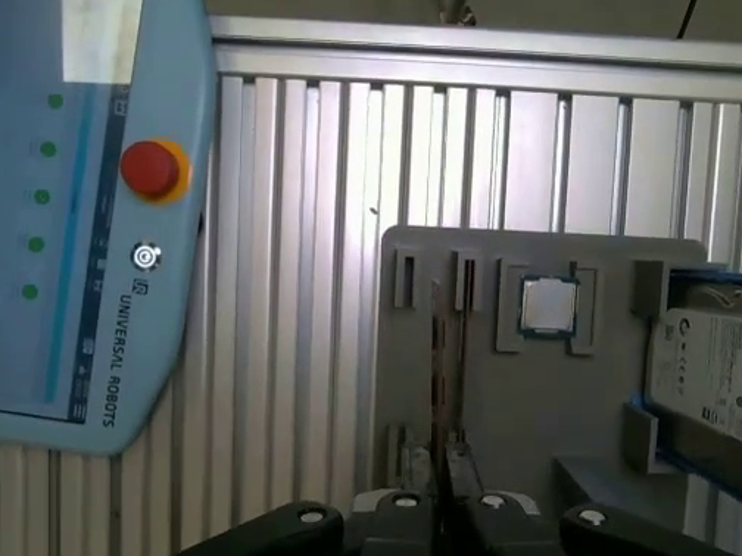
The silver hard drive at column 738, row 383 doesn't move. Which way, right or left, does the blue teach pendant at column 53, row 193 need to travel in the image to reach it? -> right
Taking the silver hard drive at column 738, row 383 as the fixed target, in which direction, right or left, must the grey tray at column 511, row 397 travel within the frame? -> right
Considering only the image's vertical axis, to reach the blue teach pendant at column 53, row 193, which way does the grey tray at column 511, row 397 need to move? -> up
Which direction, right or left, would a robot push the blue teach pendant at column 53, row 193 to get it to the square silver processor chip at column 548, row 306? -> right
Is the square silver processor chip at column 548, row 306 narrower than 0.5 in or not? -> nope
